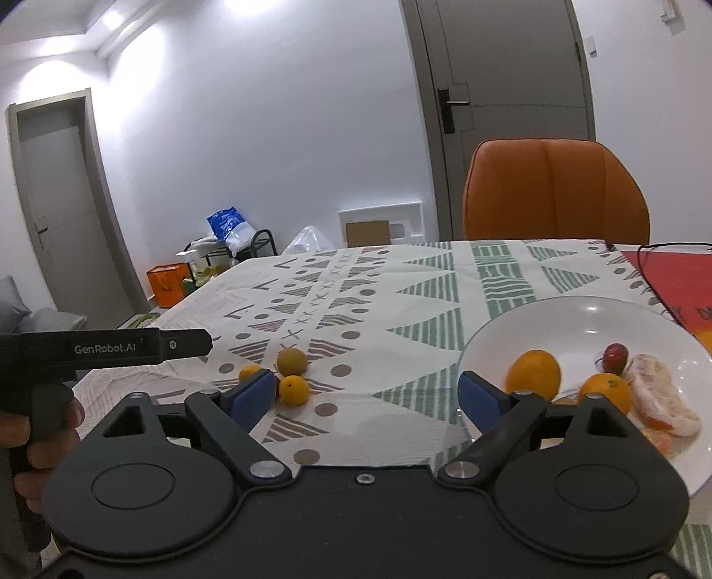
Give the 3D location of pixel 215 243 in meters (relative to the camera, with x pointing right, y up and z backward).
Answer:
(-0.946, 0.316, -1.921)

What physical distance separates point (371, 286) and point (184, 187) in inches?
84.37

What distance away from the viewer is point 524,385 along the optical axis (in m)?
0.19

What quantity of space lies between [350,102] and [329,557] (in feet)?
5.91

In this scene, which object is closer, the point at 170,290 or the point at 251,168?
the point at 251,168

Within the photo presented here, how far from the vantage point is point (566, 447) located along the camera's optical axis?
2.23 inches

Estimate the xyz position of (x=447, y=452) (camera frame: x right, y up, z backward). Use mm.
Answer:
(52, -100, -190)

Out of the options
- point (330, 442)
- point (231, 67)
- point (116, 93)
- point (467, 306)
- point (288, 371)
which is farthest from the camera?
point (116, 93)

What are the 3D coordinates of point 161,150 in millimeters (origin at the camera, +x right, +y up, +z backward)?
(-1456, 1024, -1876)

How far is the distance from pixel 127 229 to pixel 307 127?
177.2 cm

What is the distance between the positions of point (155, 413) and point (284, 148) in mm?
1894

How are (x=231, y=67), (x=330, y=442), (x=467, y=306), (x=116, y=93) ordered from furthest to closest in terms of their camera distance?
1. (x=116, y=93)
2. (x=231, y=67)
3. (x=467, y=306)
4. (x=330, y=442)

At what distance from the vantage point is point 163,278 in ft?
7.30

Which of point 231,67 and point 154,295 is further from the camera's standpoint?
point 154,295

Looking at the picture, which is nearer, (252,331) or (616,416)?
(616,416)

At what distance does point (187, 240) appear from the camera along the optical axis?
7.141ft

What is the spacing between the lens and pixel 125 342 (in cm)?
14.6

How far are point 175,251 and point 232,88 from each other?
51.29 inches

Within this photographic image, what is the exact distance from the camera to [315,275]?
497mm

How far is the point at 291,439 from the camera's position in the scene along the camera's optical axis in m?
0.22

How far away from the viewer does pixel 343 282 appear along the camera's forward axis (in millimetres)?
451

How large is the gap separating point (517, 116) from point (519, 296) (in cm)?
144.1

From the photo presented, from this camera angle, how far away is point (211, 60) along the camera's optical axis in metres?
1.51
